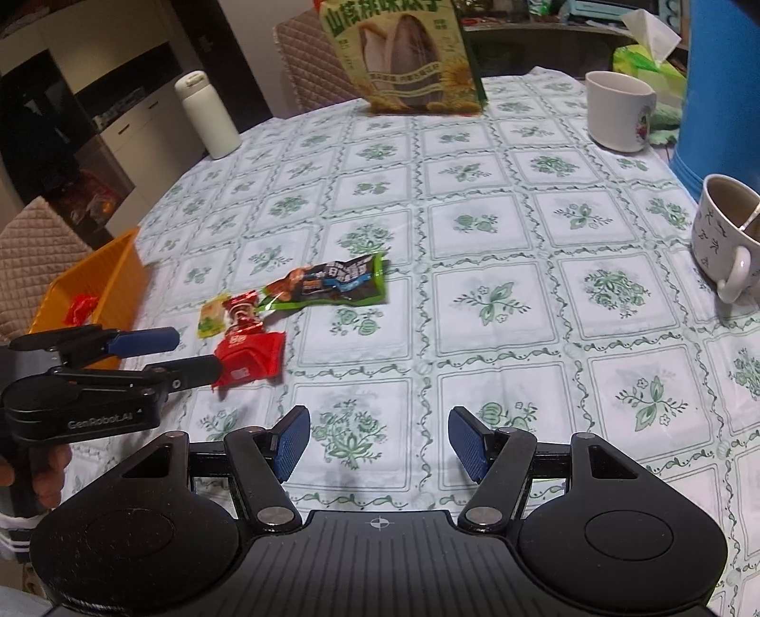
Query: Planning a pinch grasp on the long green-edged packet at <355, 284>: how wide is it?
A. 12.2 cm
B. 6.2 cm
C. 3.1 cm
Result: C. 3.1 cm
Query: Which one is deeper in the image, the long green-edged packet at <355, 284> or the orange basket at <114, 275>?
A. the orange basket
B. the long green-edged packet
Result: A. the orange basket
